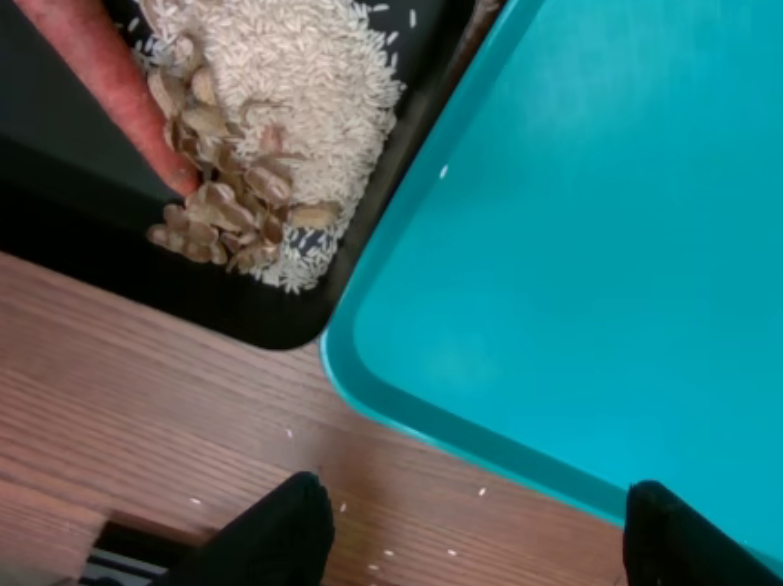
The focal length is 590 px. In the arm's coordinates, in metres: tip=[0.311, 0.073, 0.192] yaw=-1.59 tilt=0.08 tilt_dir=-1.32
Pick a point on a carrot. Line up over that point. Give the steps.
Carrot: pixel (50, 0)
Going straight down, the gripper lands at: (446, 188)
Error right in the image ≈ -0.139 m
Error up in the image ≈ 0.076 m
Image right, in the arm's axes = (cos(yaw), sin(yaw)) = (cos(-1.59), sin(-1.59)) = (-0.019, -1.000)
Image up, in the arm's axes = (-sin(yaw), cos(yaw)) = (1.000, -0.019)
Move = error right × image right + error up × image up = -0.139 × (-0.019, -1.000) + 0.076 × (1.000, -0.019) = (0.079, 0.138) m
New position = tip + move = (0.311, 0.073) + (0.079, 0.138) = (0.390, 0.211) m
Distance to move = √(0.079² + 0.138²) = 0.159 m
Lined up to begin with (within 0.02 m)? 0.159 ≥ 0.02, so no
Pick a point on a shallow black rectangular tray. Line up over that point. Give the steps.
Shallow black rectangular tray: pixel (26, 177)
Going straight down, the gripper lands at: (446, 188)
Error right in the image ≈ -0.186 m
Error up in the image ≈ 0.006 m
Image right, in the arm's axes = (cos(yaw), sin(yaw)) = (cos(-1.59), sin(-1.59)) = (-0.019, -1.000)
Image up, in the arm's axes = (-sin(yaw), cos(yaw)) = (1.000, -0.019)
Move = error right × image right + error up × image up = -0.186 × (-0.019, -1.000) + 0.006 × (1.000, -0.019) = (0.010, 0.186) m
New position = tip + move = (0.311, 0.073) + (0.010, 0.186) = (0.321, 0.259) m
Distance to move = √(0.010² + 0.186²) = 0.186 m
Lined up to begin with (within 0.02 m)? 0.186 ≥ 0.02, so no
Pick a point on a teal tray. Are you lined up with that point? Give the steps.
Teal tray: pixel (705, 284)
Going straight down, the gripper lands at: (446, 188)
Error right in the image ≈ 0.132 m
Error up in the image ≈ -0.051 m
Image right, in the arm's axes = (cos(yaw), sin(yaw)) = (cos(-1.59), sin(-1.59)) = (-0.019, -1.000)
Image up, in the arm's axes = (-sin(yaw), cos(yaw)) = (1.000, -0.019)
Move = error right × image right + error up × image up = 0.132 × (-0.019, -1.000) + (-0.051) × (1.000, -0.019) = (-0.054, -0.131) m
New position = tip + move = (0.311, 0.073) + (-0.054, -0.131) = (0.257, -0.058) m
Distance to move = √((-0.054)² + (-0.131)²) = 0.142 m
Lined up (within 0.02 m)? 0.142 ≥ 0.02, so no
